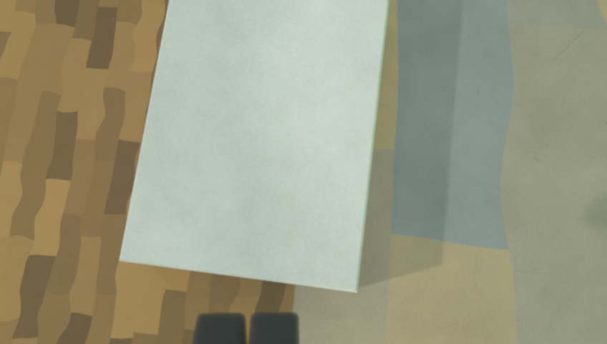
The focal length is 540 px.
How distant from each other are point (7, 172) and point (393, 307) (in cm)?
16.9

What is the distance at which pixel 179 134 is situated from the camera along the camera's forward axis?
0.627 feet

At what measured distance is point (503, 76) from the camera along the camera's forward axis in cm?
23.3

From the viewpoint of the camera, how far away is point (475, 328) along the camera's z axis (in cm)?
21.3

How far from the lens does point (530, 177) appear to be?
22.4 centimetres

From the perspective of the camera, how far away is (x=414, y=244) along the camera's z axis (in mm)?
220

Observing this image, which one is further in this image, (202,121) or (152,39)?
(152,39)

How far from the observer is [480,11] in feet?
0.783

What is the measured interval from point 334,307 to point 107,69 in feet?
0.459

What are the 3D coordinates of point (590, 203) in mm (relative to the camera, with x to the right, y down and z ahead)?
(117, 13, 222)

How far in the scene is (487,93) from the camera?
23.1cm

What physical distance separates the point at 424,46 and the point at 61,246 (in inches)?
6.85

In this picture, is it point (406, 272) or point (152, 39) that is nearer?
point (406, 272)

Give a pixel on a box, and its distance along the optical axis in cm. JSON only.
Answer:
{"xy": [260, 140], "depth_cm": 19.0}

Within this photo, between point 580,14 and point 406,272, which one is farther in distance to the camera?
point 580,14

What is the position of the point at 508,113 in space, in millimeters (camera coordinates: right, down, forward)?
(87, -25, 229)

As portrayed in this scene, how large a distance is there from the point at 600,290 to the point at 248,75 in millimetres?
161

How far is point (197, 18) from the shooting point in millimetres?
199
